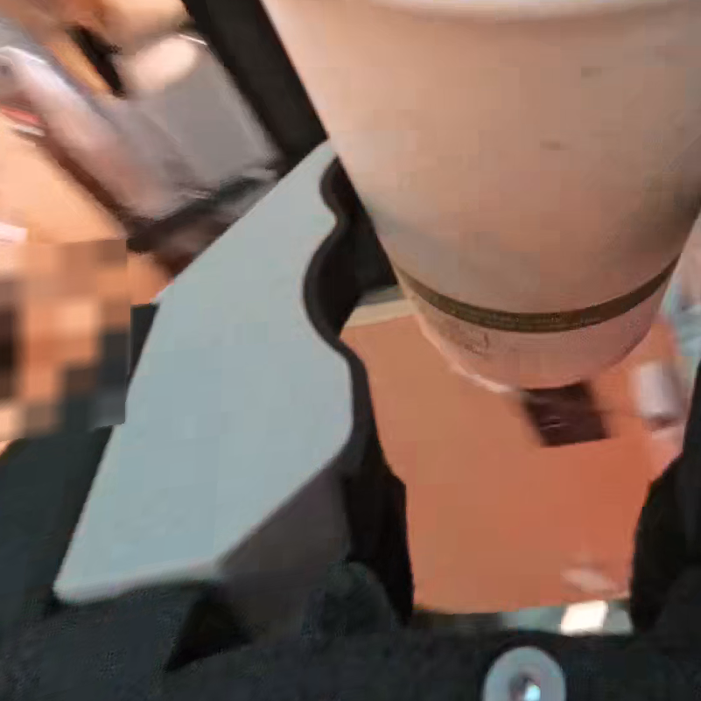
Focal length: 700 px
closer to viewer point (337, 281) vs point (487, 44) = point (487, 44)
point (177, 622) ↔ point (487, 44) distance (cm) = 6
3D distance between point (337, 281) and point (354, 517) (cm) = 4
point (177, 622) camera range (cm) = 7
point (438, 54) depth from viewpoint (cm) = 7
